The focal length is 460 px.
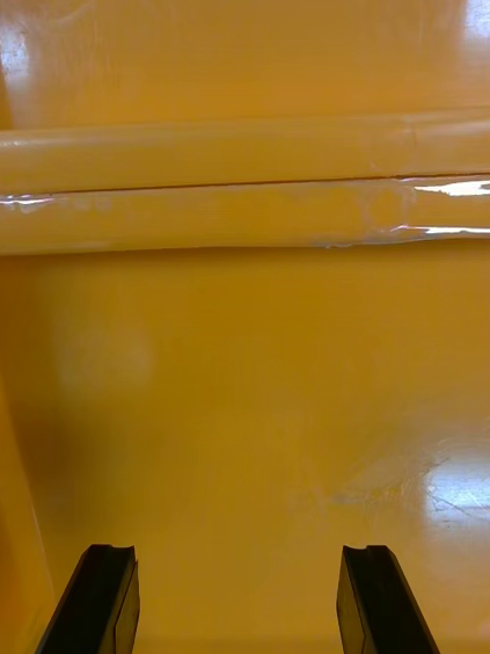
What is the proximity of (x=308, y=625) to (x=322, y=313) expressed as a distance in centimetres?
18.0

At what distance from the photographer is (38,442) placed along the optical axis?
21.5 cm

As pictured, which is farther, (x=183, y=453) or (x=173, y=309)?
(x=183, y=453)

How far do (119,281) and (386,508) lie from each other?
0.165 meters

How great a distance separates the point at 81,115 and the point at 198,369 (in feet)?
0.359

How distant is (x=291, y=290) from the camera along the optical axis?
7.41 inches

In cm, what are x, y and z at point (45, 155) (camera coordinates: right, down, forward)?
(-4.9, -4.2, 11.2)

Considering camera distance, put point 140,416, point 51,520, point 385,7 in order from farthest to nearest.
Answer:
point 51,520 → point 140,416 → point 385,7

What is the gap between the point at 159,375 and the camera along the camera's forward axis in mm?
202

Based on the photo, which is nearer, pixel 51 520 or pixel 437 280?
pixel 437 280

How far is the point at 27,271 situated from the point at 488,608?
285mm

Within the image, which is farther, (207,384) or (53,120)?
(207,384)

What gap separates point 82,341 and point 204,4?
0.136 meters

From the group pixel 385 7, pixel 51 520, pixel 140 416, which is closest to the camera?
pixel 385 7

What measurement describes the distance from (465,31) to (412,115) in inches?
3.08

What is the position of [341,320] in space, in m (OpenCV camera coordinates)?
(0.040, -0.003, 0.192)

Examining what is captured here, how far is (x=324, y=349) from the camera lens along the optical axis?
0.196 meters

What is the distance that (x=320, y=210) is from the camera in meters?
0.115

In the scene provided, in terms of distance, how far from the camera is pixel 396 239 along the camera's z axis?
12.0 centimetres

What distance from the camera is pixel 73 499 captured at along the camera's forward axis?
22.5 centimetres

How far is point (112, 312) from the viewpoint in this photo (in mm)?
193

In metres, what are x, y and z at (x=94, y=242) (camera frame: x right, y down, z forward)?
(-0.039, -0.022, 0.119)

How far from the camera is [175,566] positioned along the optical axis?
0.237 m
